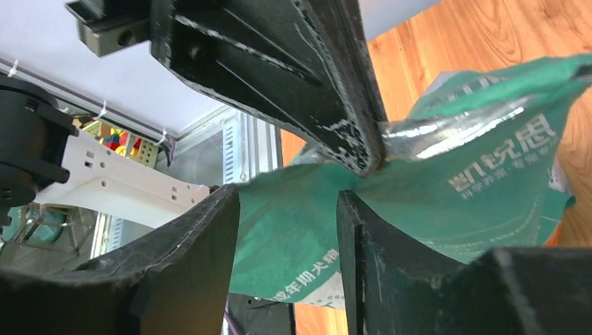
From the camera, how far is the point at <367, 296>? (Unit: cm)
~8.1 cm
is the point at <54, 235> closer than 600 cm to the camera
yes
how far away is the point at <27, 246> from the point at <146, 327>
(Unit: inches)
~133.1 in
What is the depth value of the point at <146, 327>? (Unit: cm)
~6.3 cm
